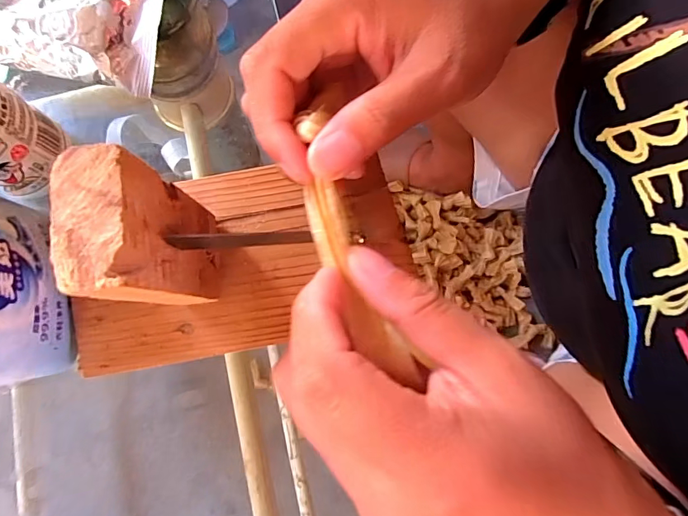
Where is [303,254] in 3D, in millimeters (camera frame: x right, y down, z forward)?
(-21, -3, 208)

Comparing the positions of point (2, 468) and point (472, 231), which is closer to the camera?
point (2, 468)

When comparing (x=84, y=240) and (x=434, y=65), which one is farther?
(x=434, y=65)

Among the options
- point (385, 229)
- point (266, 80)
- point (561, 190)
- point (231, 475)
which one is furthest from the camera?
point (231, 475)

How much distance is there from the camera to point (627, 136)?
244 mm

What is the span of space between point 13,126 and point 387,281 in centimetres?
19.2

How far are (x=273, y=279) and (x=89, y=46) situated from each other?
0.179 meters

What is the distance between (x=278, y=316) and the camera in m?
0.204

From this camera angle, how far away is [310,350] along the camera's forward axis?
126mm

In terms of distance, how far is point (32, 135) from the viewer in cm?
19.8

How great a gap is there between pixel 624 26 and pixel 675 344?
15.3 cm

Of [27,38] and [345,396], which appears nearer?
[345,396]

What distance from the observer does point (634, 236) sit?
0.252 metres

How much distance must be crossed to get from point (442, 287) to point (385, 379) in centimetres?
54.3

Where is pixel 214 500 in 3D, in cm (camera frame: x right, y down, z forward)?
(-19.5, 35.0, 63.9)

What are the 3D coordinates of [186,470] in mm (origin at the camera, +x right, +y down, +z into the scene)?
(-239, 314, 643)

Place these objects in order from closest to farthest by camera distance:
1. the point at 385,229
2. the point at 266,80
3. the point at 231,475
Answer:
the point at 266,80 → the point at 385,229 → the point at 231,475

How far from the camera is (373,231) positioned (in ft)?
0.693

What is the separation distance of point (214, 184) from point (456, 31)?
0.127m

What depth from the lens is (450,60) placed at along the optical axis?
0.511 feet

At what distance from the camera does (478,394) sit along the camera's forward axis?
0.480ft

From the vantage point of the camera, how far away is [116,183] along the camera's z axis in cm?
11.2

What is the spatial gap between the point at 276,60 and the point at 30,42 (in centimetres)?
19.2
